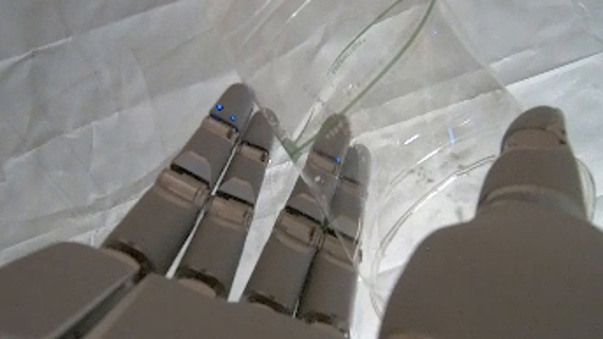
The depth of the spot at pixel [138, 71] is 22 inches.
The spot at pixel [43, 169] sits 22 inches from the camera.
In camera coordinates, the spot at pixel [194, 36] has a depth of 22 inches.
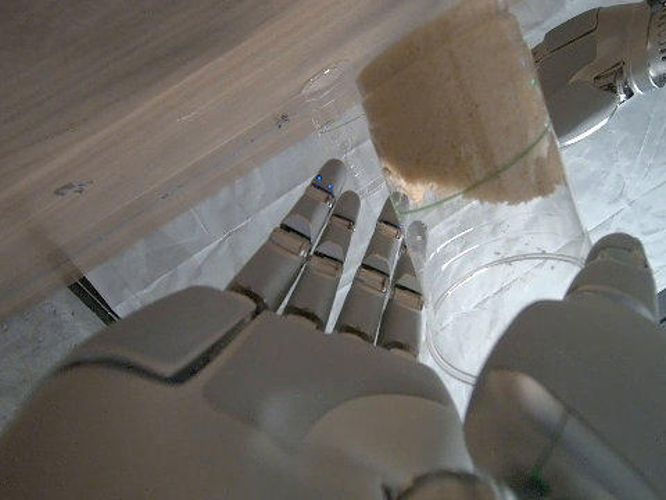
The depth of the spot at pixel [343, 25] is 10 inches.
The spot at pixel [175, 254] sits 30 inches from the camera.
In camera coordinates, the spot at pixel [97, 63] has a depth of 6 inches.
